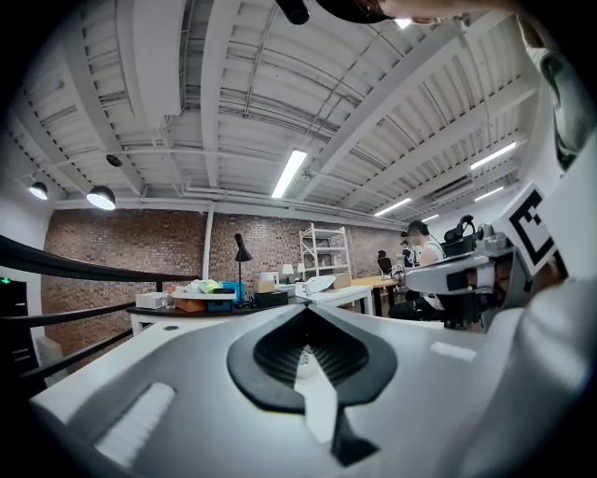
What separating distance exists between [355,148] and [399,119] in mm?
917

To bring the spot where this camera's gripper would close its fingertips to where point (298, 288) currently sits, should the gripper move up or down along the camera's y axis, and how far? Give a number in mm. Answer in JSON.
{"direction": "down", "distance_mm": 441}

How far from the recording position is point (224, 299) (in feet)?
2.384

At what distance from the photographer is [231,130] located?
5.559 ft

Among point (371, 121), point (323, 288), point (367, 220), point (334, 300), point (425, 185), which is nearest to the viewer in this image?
point (334, 300)

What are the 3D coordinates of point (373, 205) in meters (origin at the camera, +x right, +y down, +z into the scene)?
(2.449, -1.034, 4.481)

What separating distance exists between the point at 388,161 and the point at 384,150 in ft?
1.199

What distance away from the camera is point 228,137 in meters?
1.796

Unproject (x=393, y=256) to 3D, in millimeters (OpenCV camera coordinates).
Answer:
(3673, 819, 5093)

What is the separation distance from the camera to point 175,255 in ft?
7.394

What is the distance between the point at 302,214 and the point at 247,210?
1454mm

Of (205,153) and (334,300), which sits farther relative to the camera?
(205,153)

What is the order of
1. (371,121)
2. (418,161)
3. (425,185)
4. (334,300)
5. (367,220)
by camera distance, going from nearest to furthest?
(334,300) → (371,121) → (418,161) → (425,185) → (367,220)

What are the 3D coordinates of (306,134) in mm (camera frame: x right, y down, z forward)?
(69, -1598, 1951)

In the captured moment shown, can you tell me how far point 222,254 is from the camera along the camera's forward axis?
106.58 inches

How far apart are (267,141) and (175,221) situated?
2.478 metres

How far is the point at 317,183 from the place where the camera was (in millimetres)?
2752

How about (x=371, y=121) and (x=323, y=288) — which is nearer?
(x=323, y=288)

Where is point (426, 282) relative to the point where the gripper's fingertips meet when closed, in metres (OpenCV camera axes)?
(0.128, -0.003, 0.010)

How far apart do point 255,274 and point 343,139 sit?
9.773 feet

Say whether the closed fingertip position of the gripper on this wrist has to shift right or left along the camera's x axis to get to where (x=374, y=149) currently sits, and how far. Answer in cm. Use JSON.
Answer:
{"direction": "right", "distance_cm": 138.0}

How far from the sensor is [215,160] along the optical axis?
75.47 inches

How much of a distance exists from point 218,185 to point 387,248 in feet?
19.371

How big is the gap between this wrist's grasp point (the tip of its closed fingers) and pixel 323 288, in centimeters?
114.5

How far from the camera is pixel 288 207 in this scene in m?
3.683

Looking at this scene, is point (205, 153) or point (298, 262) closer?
point (205, 153)

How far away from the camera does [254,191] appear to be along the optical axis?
327.9cm
